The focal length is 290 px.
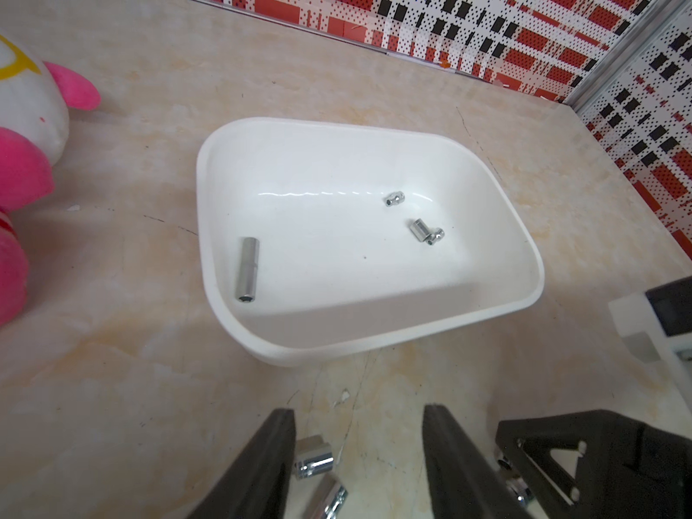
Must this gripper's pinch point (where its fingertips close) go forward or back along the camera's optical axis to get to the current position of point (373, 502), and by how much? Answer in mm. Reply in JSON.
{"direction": "forward", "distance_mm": 80}

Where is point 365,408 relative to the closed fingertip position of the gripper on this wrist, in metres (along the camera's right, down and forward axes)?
(0.010, 0.046, 0.105)

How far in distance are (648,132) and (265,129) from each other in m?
0.775

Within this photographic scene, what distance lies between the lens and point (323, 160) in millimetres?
249

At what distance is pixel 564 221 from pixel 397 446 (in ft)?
1.239

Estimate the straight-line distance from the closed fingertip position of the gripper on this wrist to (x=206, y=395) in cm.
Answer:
12.3

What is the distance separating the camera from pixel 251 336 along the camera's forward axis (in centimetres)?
13.4

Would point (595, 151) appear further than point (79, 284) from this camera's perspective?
Yes

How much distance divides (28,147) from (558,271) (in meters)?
0.456

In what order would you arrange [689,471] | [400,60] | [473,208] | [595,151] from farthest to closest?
[595,151]
[400,60]
[473,208]
[689,471]

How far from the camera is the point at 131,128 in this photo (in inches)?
9.96

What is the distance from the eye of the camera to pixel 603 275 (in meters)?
0.364

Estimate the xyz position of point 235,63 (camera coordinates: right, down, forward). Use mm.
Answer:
(-127, -212, 340)

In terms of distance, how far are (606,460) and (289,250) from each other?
0.223 m

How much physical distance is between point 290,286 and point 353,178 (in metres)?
0.116

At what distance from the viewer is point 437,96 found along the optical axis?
1.509 feet

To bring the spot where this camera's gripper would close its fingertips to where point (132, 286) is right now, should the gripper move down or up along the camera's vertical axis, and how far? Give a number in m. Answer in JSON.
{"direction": "up", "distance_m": 0.033}

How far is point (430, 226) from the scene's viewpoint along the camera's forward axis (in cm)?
30.3

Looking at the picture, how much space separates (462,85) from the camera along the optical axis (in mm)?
510

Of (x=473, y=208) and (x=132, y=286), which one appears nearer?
(x=132, y=286)

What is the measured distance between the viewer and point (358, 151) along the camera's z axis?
0.254 metres

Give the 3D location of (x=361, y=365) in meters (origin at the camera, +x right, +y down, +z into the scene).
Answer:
(0.012, 0.072, 0.214)

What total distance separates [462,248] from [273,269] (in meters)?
0.188

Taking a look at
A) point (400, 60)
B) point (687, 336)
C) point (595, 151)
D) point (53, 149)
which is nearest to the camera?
point (687, 336)

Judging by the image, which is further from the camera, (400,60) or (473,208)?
(400,60)

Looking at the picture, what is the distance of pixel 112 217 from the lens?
0.212 metres

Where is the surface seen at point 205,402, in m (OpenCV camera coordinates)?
(-0.082, 0.079, 0.177)
